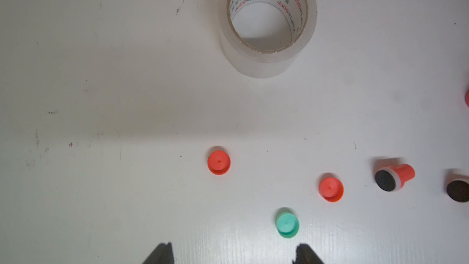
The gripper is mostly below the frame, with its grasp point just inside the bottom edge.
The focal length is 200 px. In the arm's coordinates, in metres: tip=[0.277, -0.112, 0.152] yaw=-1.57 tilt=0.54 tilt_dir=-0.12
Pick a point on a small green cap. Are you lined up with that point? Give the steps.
Small green cap: at (286, 221)
Going straight down, the gripper lands at: (226, 195)
Offset right in the image ≈ 0.069 m
Offset up in the image ≈ -0.028 m
Image right, in the arm's axes = (cos(yaw), sin(yaw)) = (cos(-1.57), sin(-1.57)) = (0.001, -1.000)
Image up, in the arm's axes = (-sin(yaw), cos(yaw)) = (1.000, 0.001)
Move = offset right × image right + offset up × image up = 0.069 × (0.001, -1.000) + (-0.028) × (1.000, 0.001) = (-0.028, -0.069) m
Target = tip + move = (0.277, -0.112) + (-0.028, -0.069) = (0.249, -0.181) m
Length of the move = √((-0.028)² + (-0.069)²) = 0.074 m
Lined up (within 0.02 m)? 0.074 ≥ 0.02, so no
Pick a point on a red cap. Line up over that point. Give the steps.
Red cap: at (220, 161)
Going straight down, the gripper lands at: (226, 195)
Offset right in the image ≈ -0.008 m
Offset up in the image ≈ 0.038 m
Image right, in the arm's axes = (cos(yaw), sin(yaw)) = (cos(-1.57), sin(-1.57)) = (0.001, -1.000)
Image up, in the arm's axes = (-sin(yaw), cos(yaw)) = (1.000, 0.001)
Move = offset right × image right + offset up × image up = -0.008 × (0.001, -1.000) + 0.038 × (1.000, 0.001) = (0.038, 0.008) m
Target = tip + move = (0.277, -0.112) + (0.038, 0.008) = (0.315, -0.104) m
Length of the move = √(0.038² + 0.008²) = 0.039 m
Lined up before moving (within 0.02 m)? 0.039 ≥ 0.02, so no
